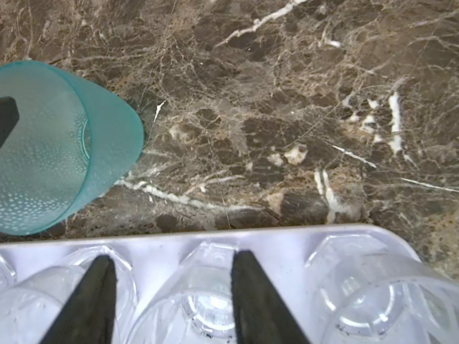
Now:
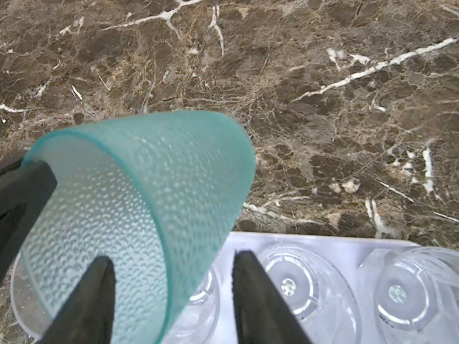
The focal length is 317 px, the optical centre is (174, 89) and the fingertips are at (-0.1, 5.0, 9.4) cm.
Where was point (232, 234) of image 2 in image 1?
[145, 239]
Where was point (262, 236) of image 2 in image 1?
[182, 237]
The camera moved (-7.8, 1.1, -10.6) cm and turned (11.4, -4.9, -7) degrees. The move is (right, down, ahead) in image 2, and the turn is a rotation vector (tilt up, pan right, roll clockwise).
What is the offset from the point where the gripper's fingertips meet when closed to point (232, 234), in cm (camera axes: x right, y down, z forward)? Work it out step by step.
Match in image 1: (145, 239)
Lens distortion: small
Corrected for the turn = (145, 239) rotated by (-11.4, 4.9, 7) degrees = (146, 320)
Parallax in x = 146 - 232 = -86 px
Pixels from centre = 146 - 174 = -28 px
Depth = (focal length · move right - pixels from centre · move ahead) / parallax = (317 · (-7.8) - (-28) · (-10.6)) / (-86) = (-2472.6 - 296.8) / (-86) = -2769.4 / (-86) = 32.2 cm
Right of the camera ≈ 5.9 cm
Down from the camera ≈ 13.8 cm
From the fingertips = (right, down, depth) - fingertips = (5.9, 13.8, 32.2) - (-0.1, 5.0, 9.4) = (6.0, 8.8, 22.8) cm
Would the fingertips close on that exact spot? no
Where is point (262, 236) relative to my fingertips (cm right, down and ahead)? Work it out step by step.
Match in image 1: (182, 237)
Lens distortion: small
Corrected for the turn = (182, 237) rotated by (-11.4, 4.9, 7) degrees = (187, 325)
Parallax in y = 325 - 236 = 89 px
Pixels from centre = 325 - 89 = 236 px
Depth = (focal length · move down - pixels from centre · move ahead) / parallax = (317 · 1.1 - 236 · (-10.6)) / 89 = (348.7 - (-2501.6)) / 89 = 2850.3 / 89 = 32.0 cm
Right of the camera ≈ 8.9 cm
Down from the camera ≈ 13.9 cm
From the fingertips = (right, down, depth) - fingertips = (8.9, 13.9, 32.0) - (-0.1, 5.0, 9.4) = (9.0, 8.9, 22.6) cm
Would the fingertips close on that exact spot? no
